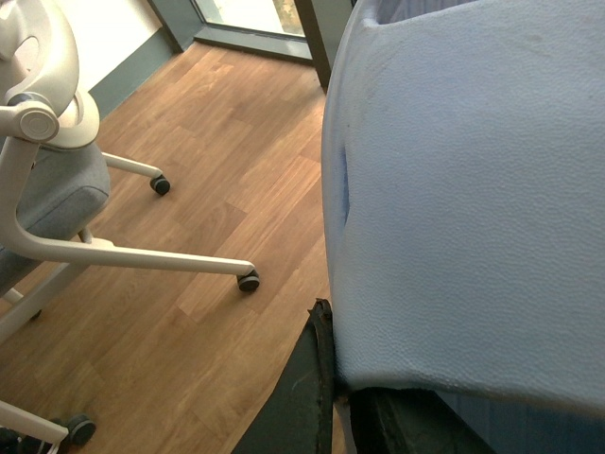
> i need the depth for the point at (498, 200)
6 centimeters.
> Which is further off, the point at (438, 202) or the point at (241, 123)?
The point at (241, 123).
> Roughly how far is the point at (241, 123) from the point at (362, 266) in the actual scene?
123 centimeters.
